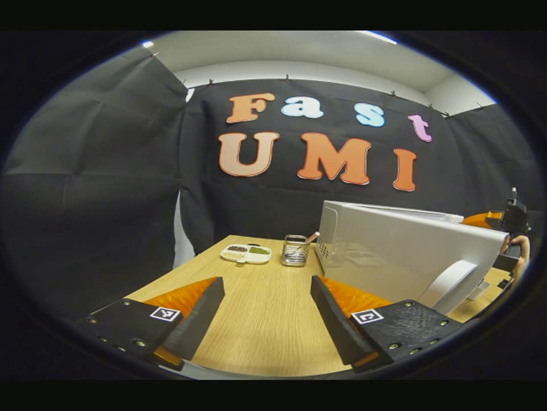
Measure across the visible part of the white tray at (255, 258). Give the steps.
Physical span ≈ 17.4 cm
Opposite edges: (220, 251), (271, 256)
Span in the image = √((271 - 220)² + (256 - 251)²) = 51 px
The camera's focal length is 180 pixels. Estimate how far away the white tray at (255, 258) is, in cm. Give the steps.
Distance from the camera = focal length · physical span / span in the image = 180 · 17.4 / 51 = 61.4 cm
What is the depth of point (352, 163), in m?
0.812
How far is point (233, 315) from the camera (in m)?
0.273
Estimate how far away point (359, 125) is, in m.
0.819
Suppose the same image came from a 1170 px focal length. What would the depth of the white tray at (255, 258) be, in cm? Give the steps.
Distance from the camera = focal length · physical span / span in the image = 1170 · 17.4 / 51 = 399.2 cm
